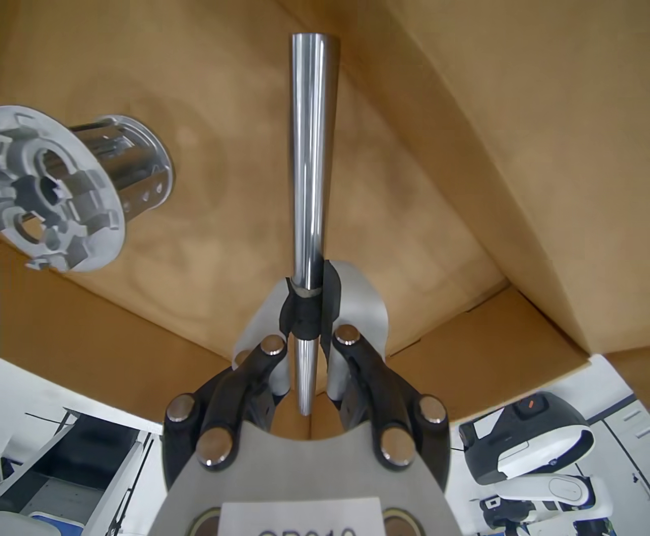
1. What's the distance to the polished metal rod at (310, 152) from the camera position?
about 8.4 centimeters
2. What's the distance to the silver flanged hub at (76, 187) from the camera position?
about 7.4 centimeters
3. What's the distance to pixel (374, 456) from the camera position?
about 5.5 centimeters
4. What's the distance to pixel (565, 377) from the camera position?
about 11.7 centimeters
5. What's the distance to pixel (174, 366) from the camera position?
about 17.7 centimeters
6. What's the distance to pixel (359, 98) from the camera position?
about 10.9 centimeters
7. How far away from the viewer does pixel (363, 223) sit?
about 14.4 centimeters
